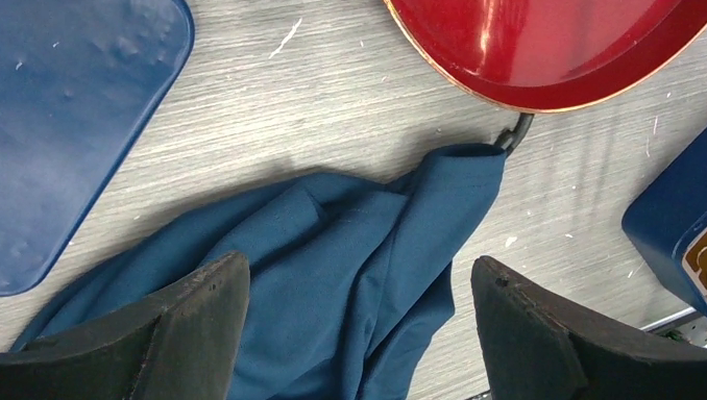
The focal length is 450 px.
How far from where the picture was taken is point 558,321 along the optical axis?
0.085 metres

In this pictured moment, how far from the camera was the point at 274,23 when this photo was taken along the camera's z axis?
0.754 feet

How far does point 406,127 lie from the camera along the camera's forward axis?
0.284 m

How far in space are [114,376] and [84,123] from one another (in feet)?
0.589

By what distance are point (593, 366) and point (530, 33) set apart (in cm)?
25.9

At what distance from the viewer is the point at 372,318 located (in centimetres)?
30.6

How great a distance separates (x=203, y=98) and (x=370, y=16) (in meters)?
0.099

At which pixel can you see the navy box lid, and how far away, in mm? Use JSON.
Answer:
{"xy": [27, 108], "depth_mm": 203}

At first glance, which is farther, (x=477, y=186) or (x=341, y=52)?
(x=477, y=186)

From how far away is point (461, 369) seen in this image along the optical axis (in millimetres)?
428

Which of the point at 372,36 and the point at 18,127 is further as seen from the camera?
the point at 372,36

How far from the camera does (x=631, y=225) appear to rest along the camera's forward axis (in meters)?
0.400

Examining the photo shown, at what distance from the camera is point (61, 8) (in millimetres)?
191

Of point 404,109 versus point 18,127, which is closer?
point 18,127

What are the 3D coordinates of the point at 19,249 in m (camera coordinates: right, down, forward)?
(-0.167, 0.025, 0.228)

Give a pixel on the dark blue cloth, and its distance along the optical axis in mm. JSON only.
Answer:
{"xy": [341, 254], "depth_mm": 266}

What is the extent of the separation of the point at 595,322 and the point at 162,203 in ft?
0.751

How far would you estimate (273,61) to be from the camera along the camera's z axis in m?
0.239

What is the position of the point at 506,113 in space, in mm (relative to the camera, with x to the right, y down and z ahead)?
(105, -59, 305)
